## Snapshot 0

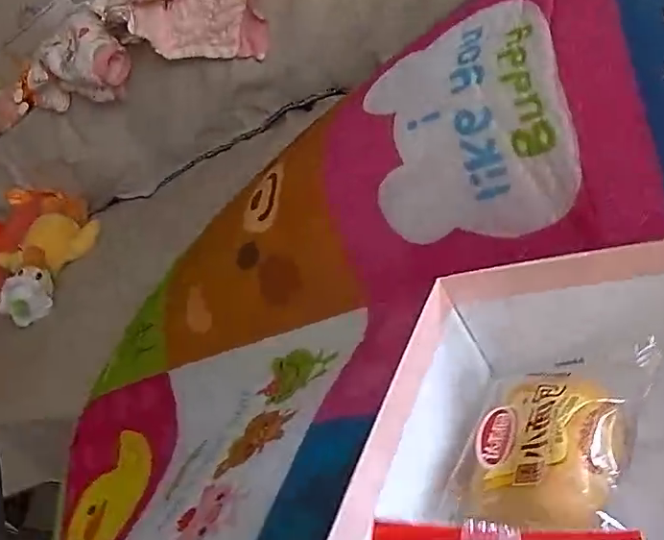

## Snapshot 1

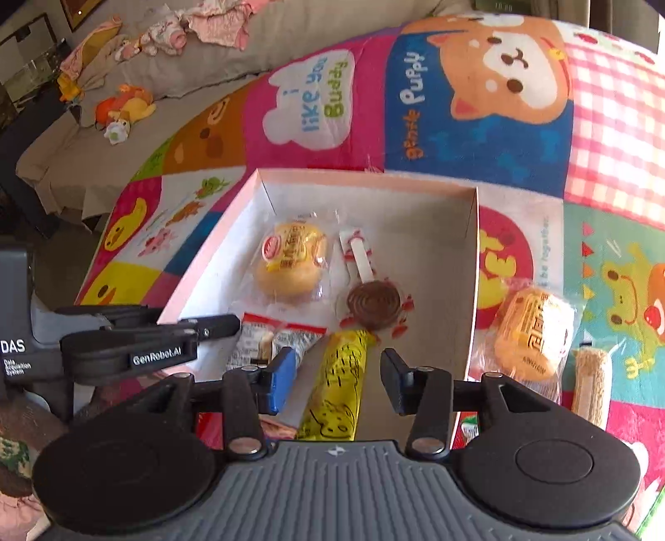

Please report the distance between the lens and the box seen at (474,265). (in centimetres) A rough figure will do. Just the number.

18

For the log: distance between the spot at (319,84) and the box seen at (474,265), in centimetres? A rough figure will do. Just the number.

28

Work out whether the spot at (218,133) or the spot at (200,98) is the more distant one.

spot at (200,98)

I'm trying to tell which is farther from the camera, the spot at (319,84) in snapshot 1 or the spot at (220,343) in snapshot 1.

spot at (319,84) in snapshot 1

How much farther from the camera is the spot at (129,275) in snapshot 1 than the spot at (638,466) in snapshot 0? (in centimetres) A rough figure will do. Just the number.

8

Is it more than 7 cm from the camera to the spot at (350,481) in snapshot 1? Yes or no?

no

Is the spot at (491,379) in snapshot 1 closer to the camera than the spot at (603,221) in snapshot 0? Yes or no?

yes

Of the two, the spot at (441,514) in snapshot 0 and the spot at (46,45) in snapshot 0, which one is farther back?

spot at (46,45) in snapshot 0

